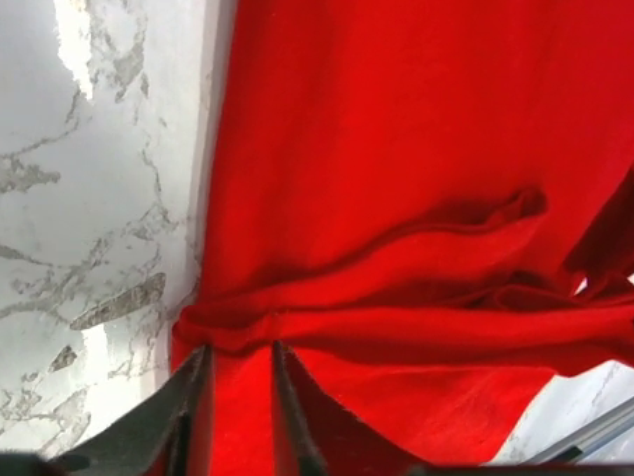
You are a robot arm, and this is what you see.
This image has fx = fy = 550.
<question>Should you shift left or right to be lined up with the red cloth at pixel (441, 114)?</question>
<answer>Right.</answer>
